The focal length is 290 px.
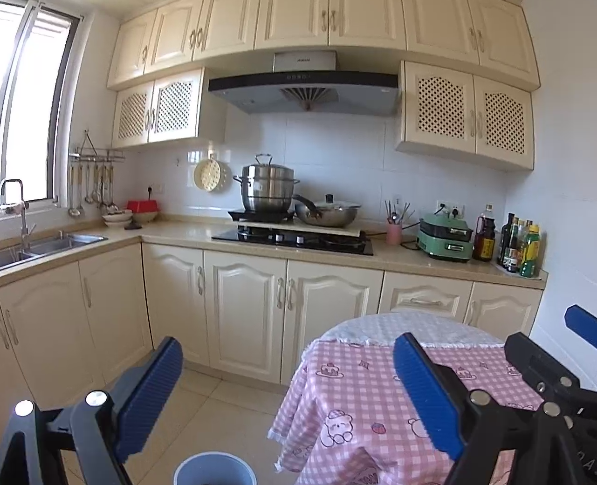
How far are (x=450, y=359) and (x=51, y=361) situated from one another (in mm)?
1415

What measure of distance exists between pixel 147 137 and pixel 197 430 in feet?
5.567

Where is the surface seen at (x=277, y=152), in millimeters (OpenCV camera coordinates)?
(-127, -565, 1730)

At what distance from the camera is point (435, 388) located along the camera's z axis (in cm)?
8.3

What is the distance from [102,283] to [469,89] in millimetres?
2043

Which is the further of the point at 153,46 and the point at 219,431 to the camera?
the point at 153,46

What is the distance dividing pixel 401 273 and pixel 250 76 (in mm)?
1113

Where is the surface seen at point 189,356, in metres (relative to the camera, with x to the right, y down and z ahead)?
(-0.613, 0.638, 1.452)

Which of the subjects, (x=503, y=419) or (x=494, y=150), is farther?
(x=494, y=150)

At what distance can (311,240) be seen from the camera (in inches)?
53.48

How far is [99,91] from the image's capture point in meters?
1.414

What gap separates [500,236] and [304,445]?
139.4 cm

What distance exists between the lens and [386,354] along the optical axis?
0.599 m

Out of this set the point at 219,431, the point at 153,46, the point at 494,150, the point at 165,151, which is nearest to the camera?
the point at 219,431

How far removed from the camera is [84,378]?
3.132 ft

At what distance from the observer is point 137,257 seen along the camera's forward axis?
1366 mm

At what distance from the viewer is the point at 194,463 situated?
0.658 meters

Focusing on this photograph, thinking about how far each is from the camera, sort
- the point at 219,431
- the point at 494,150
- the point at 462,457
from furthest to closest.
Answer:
the point at 494,150, the point at 219,431, the point at 462,457

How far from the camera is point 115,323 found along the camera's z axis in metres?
1.200

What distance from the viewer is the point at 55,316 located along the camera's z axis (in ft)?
2.725

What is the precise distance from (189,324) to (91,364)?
0.582m

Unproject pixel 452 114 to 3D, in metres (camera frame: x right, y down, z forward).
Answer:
(0.765, -0.643, 1.180)

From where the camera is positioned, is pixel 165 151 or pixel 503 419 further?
pixel 165 151
